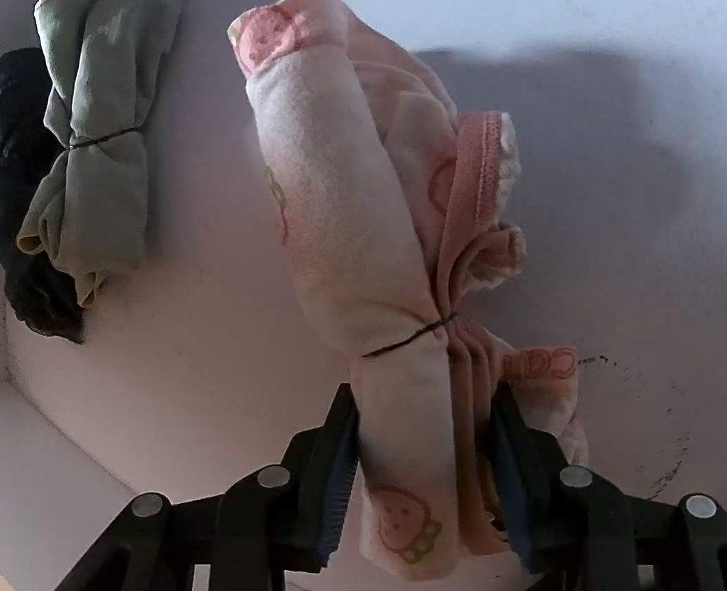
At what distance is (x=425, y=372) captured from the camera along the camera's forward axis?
0.093m

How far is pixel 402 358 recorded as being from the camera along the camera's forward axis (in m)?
0.093

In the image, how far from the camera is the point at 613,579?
47mm

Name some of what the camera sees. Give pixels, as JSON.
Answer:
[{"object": "white drawer", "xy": [677, 4]}, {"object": "pink rolled cloth", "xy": [377, 241]}]

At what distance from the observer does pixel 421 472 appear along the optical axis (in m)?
0.096

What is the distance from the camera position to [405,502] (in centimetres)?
9.8

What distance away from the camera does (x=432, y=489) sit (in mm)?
96

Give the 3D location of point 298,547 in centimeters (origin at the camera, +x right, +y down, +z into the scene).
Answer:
(-1.3, 4.4, 6.6)

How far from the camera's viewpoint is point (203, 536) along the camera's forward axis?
6.8cm

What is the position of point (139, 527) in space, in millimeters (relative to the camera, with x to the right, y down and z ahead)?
(-44, 44, 65)

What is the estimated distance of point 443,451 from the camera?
0.312ft
